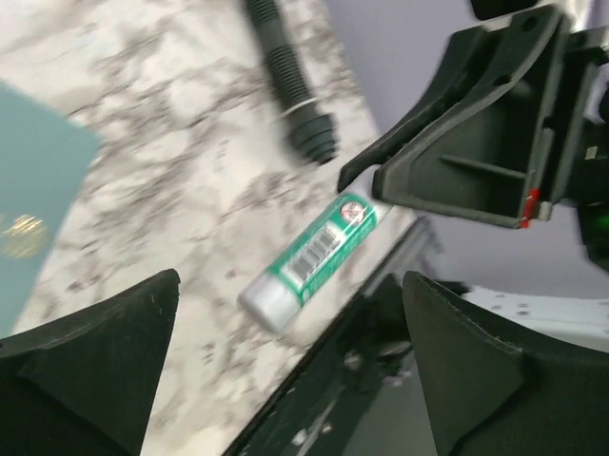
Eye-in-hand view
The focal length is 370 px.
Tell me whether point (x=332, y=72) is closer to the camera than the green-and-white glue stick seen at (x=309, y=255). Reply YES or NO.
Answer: NO
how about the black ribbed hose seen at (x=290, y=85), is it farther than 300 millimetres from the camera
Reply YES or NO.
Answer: YES
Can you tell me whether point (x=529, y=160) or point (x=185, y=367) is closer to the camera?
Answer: point (x=529, y=160)
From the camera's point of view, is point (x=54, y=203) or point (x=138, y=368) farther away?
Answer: point (x=54, y=203)
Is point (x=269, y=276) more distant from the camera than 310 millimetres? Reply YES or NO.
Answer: NO
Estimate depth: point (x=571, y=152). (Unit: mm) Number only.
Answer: 176
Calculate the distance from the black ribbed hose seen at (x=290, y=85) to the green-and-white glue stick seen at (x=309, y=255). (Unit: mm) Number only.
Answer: 419
